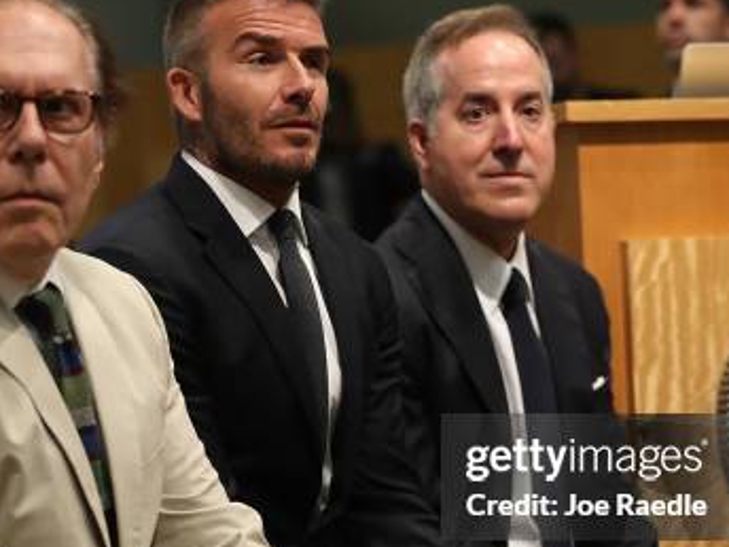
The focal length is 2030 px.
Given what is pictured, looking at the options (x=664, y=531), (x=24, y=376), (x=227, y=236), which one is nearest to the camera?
(x=24, y=376)

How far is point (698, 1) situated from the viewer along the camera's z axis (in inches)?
232

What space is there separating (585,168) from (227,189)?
2.71 feet

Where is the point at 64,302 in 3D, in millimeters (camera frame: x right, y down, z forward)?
(-364, 35, 2464)

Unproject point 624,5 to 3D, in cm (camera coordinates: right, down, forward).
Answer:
(116, -120, 917)

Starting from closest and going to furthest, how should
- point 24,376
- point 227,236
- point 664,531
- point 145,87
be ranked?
point 24,376 → point 227,236 → point 664,531 → point 145,87

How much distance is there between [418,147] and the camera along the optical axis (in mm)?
3665

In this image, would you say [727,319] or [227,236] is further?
[727,319]

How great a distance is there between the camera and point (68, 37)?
2.42 meters

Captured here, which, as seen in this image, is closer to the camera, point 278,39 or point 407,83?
point 278,39

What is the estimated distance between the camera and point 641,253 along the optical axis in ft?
11.9

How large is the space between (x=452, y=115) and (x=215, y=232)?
0.70 m

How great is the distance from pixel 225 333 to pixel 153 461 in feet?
1.68

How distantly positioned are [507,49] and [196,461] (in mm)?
1261

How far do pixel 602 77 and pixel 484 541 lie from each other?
188 inches

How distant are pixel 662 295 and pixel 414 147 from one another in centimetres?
52

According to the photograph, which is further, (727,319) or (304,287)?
(727,319)

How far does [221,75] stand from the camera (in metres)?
3.17

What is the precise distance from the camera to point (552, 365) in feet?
11.4

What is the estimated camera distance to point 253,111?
10.3 ft

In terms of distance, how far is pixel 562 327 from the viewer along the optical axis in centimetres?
347

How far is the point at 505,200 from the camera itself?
3.49m

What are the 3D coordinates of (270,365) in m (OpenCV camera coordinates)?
(-0.14, 0.14, 2.98)
